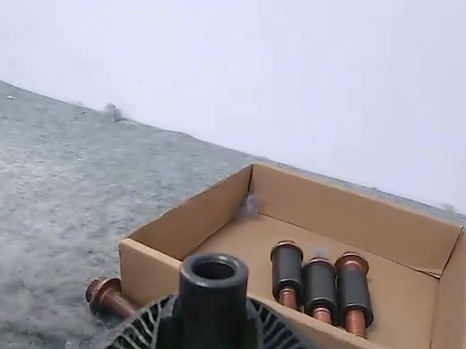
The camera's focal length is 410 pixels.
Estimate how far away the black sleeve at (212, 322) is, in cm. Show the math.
Real span ≈ 1.8 cm
Edges: (178, 321), (246, 323)
Span in the image = √((246 − 178)² + (323 − 321)²) = 68 px
Depth = focal length × real span ÷ span in the image = 410 × 1.8 ÷ 68 = 10.9 cm
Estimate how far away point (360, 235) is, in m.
0.301
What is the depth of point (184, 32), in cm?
47.0
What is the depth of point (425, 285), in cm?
27.5
